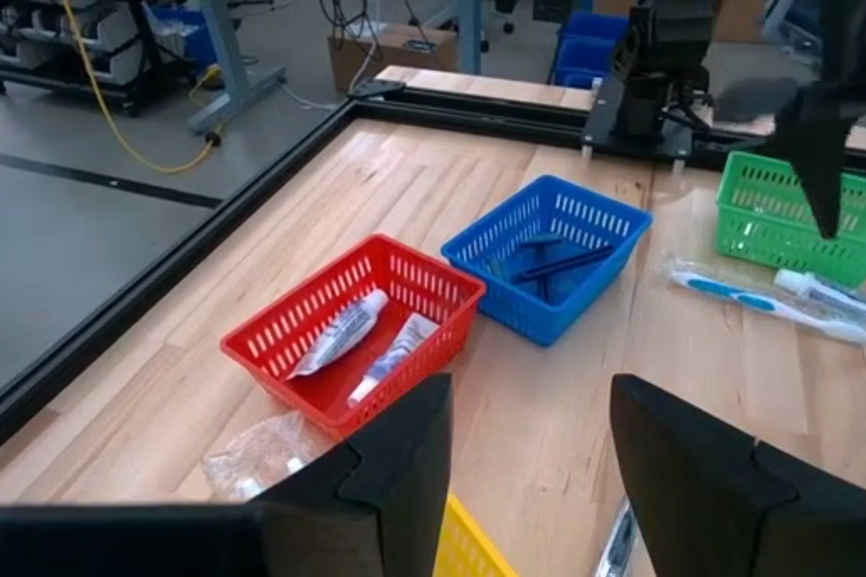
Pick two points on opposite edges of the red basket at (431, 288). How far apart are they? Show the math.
Actual size ≈ 15.1 cm
Edges: (273, 396), (450, 267)
Apparent size = √((450 − 273)² + (396 − 267)²) = 219 px
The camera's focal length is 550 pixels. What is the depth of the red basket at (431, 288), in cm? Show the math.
Distance = focal length × actual size / apparent size = 550 × 15.1 / 219 = 37.9 cm
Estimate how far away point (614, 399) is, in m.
0.10
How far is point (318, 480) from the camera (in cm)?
6.5
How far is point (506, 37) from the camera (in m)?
3.28
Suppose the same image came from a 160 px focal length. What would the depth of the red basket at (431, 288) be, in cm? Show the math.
Distance = focal length × actual size / apparent size = 160 × 15.1 / 219 = 11.0 cm
